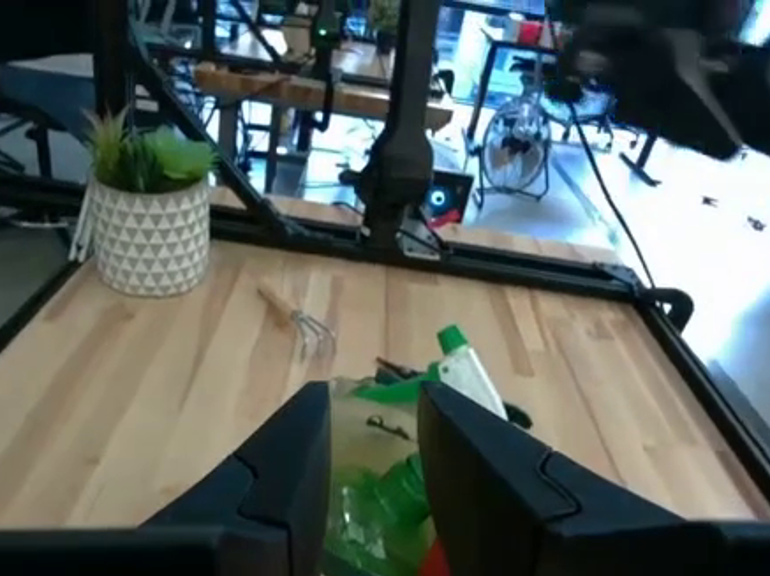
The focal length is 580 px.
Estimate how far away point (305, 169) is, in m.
3.149
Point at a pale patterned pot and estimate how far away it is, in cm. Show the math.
Location: (150, 226)
Opposite edges: (92, 238), (208, 238)
Apparent size = 208 - 92 = 116 px
True size ≈ 12.7 cm
Distance from the camera = focal length * true size / apparent size = 580 * 12.7 / 116 = 63.5 cm
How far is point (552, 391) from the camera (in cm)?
60.9
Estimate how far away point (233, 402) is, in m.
0.531
